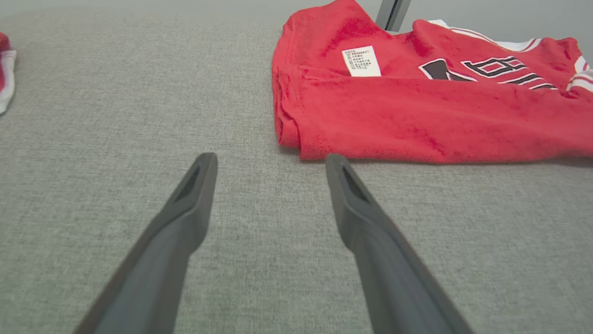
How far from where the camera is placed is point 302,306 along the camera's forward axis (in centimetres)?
13.1

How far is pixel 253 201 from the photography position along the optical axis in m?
0.158

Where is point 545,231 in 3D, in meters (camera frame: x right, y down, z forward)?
(0.143, 0.037, 0.174)

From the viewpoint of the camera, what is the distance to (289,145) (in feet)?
0.600

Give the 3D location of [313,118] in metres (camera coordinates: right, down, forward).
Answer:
(0.011, -0.032, 0.192)

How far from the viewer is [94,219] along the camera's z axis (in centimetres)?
14.0

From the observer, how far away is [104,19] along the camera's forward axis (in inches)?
11.92

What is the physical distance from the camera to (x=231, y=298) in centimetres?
12.9

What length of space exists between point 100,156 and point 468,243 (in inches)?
8.25

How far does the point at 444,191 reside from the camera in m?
0.182

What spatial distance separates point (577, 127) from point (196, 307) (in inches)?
11.24

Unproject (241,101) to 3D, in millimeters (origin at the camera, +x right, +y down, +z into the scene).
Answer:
(-41, -49, 213)

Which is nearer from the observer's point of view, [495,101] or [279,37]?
[495,101]

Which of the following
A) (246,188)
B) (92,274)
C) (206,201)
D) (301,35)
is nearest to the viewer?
(206,201)

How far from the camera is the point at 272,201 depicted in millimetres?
160

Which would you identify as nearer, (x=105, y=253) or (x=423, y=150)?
(x=105, y=253)

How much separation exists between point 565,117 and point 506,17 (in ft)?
2.021

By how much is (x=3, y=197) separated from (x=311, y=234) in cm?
16.0

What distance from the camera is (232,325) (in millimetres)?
123

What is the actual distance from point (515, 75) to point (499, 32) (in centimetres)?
54.1

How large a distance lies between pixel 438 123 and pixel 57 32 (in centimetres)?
36.0

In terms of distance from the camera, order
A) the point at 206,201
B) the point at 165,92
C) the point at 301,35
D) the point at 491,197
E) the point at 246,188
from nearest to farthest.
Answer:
the point at 206,201 < the point at 246,188 < the point at 491,197 < the point at 165,92 < the point at 301,35

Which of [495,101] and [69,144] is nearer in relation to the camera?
[69,144]
